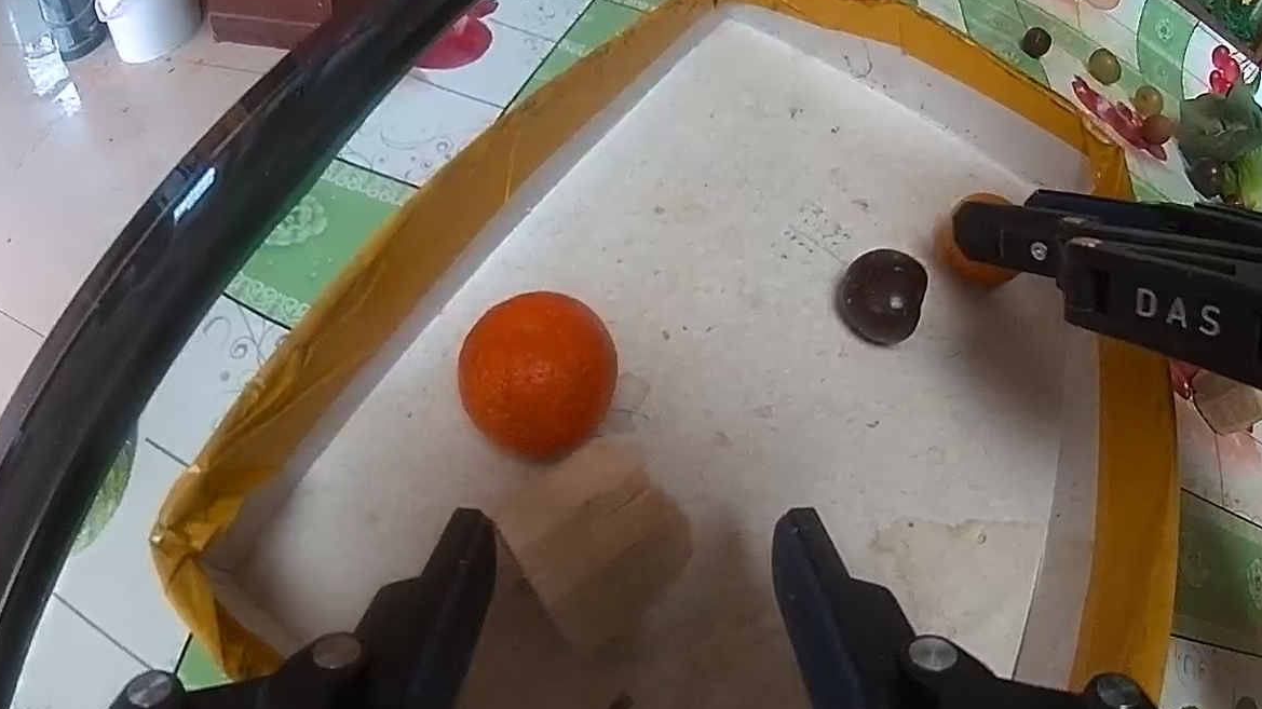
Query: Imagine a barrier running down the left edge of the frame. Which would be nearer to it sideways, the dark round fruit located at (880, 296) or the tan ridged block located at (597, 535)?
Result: The tan ridged block.
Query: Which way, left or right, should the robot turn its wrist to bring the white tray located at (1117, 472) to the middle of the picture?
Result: Right.
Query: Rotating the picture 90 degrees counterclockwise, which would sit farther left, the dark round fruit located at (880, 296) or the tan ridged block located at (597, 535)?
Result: The dark round fruit.
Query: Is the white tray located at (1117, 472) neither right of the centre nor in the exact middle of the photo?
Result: No.
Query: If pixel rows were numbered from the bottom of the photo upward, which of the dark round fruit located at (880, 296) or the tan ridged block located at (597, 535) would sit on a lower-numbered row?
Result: The tan ridged block.
